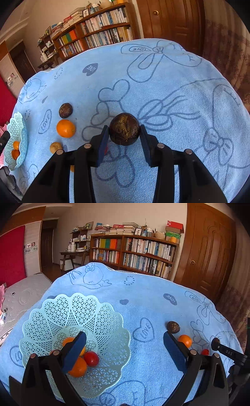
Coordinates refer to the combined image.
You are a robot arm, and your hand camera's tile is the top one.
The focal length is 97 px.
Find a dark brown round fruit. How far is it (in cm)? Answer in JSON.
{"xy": [124, 129], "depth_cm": 10.9}
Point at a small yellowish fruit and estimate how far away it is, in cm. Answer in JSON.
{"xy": [55, 147], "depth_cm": 13.4}
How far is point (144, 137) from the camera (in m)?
0.091
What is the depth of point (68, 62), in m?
0.396
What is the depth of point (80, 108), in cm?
20.7
